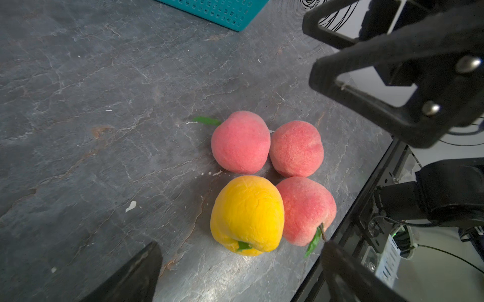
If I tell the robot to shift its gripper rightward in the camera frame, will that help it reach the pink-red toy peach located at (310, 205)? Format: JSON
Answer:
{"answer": "yes"}
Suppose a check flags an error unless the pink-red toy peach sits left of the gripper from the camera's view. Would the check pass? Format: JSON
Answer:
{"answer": "no"}
